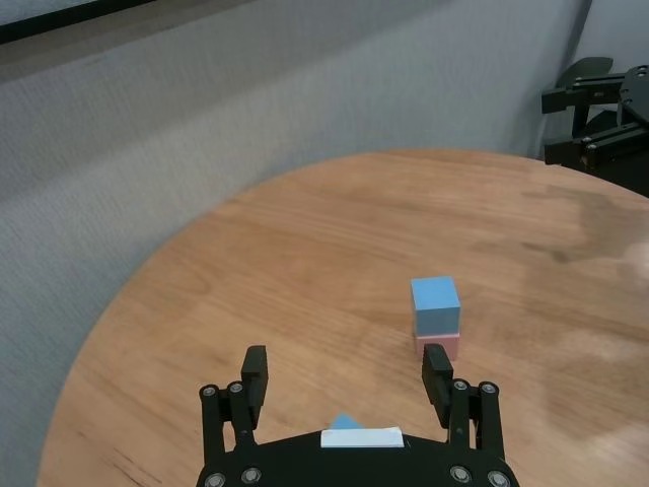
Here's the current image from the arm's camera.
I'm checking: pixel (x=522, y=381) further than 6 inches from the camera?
Yes

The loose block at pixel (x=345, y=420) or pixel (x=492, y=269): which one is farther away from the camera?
pixel (x=492, y=269)

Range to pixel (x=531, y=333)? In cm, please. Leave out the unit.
31.1

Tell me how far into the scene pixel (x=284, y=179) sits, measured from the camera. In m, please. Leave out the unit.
0.552

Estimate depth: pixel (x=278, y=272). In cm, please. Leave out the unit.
41.3

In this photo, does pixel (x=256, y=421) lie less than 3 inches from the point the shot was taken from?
No

